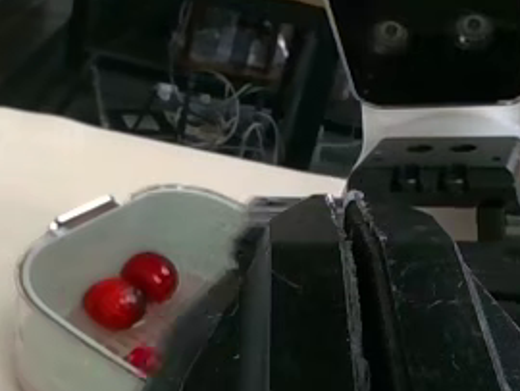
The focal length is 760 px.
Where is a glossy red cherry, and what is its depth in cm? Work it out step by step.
Location: (147, 268)
Edge pixels: (132, 258), (174, 291)
Span in pixels = √((174 - 132)² + (291 - 258)²) = 53 px
Real span ≈ 3.0 cm
Depth = focal length × real span / span in pixels = 760 × 3.0 / 53 = 43.0 cm
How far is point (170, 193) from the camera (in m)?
0.442
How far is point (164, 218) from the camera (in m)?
0.444
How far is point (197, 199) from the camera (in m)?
0.446
